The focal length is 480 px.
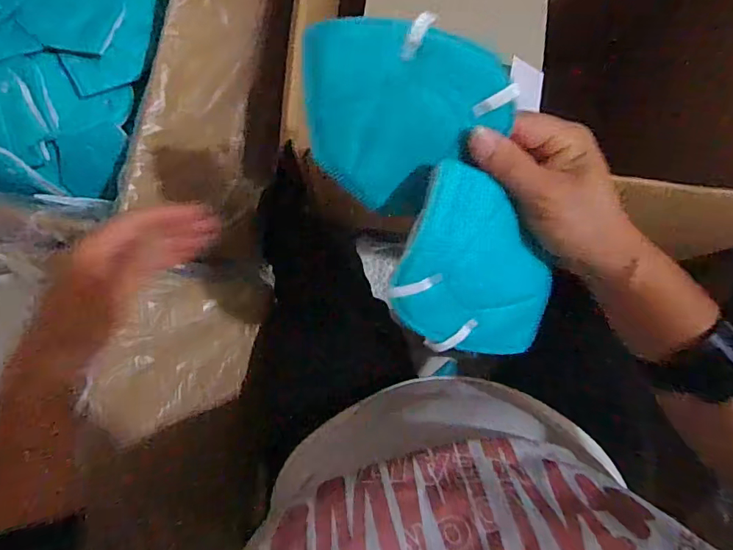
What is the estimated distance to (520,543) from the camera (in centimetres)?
25.6

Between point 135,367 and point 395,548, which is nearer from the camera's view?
point 395,548

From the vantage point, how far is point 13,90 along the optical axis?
517mm

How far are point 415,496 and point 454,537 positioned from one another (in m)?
0.033

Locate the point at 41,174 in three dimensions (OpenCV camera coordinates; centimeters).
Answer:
(-35.9, -11.1, 53.5)

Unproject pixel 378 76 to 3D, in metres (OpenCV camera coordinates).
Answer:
(0.006, -0.106, 0.258)

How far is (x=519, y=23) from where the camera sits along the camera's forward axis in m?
0.717

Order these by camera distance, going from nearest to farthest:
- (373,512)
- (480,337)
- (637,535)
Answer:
(637,535), (373,512), (480,337)

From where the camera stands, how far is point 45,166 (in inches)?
21.07

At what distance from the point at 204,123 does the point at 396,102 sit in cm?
35.7

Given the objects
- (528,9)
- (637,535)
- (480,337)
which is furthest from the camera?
(528,9)

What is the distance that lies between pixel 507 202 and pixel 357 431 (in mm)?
254

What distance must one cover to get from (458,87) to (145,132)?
0.374m

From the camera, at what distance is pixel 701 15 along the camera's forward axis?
0.620 m

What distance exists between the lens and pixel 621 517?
256mm

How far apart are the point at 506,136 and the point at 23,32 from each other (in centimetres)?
56.0

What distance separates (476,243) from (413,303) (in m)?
0.052

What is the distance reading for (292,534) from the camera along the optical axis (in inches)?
10.67

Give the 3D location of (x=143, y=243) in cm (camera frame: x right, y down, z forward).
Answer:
(-15.8, -2.2, 34.4)

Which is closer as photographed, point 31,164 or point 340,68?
point 340,68

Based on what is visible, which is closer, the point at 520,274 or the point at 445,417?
the point at 520,274

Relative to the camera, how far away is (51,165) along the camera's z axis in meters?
0.540

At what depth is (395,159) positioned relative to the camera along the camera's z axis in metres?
0.282
